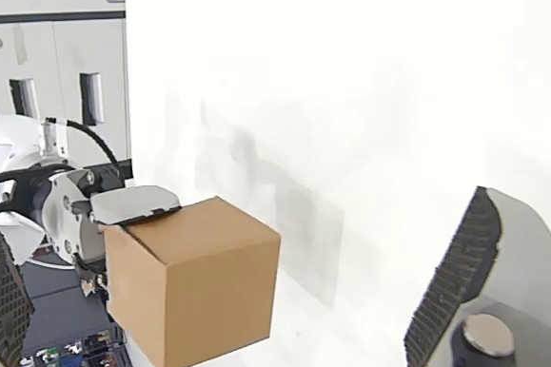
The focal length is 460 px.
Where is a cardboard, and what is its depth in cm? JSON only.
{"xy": [190, 277], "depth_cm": 26.1}
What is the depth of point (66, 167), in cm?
41.1
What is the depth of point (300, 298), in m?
0.386
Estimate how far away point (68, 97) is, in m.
0.937
